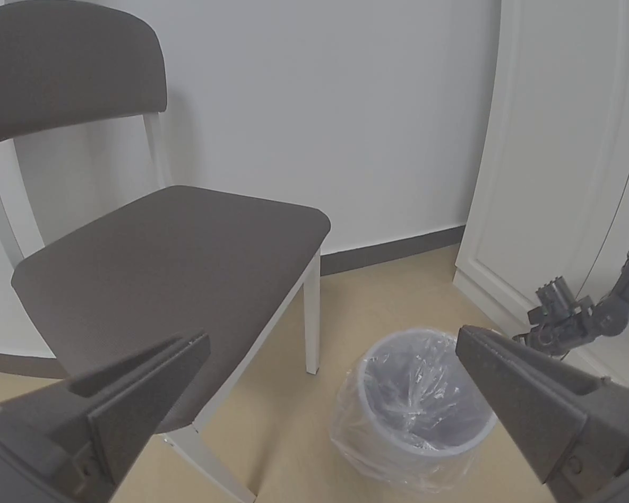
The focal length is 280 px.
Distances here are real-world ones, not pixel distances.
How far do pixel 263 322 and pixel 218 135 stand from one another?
0.555 m

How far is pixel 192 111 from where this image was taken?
0.593m

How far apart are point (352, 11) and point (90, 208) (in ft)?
2.774

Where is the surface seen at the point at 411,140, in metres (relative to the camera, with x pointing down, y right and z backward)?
(-0.355, 0.317, -0.819)

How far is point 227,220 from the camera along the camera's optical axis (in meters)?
0.413

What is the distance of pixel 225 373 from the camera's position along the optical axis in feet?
0.732

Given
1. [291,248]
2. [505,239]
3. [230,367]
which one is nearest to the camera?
[230,367]

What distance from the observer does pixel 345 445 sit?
0.413 meters

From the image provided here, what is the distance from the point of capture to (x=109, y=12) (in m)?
0.296

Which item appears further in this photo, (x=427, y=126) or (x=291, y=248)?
(x=427, y=126)

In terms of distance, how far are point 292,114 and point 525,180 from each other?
63.5 centimetres

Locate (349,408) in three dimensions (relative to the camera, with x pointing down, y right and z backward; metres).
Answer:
(0.245, 0.051, -0.406)

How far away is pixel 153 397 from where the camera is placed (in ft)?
0.236

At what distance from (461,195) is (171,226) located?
104.8 cm

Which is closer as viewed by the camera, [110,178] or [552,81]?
[552,81]

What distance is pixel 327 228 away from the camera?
42.5cm

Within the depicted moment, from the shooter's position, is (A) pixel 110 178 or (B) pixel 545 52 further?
(A) pixel 110 178

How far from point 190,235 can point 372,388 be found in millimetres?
362

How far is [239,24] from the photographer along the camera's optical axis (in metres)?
0.504

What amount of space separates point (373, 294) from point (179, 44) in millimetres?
916

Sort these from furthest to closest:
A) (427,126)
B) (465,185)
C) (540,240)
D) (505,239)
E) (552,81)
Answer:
1. (465,185)
2. (427,126)
3. (505,239)
4. (540,240)
5. (552,81)

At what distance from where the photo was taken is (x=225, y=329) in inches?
9.78

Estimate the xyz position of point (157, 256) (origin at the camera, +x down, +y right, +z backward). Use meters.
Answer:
(0.011, -0.200, -0.331)
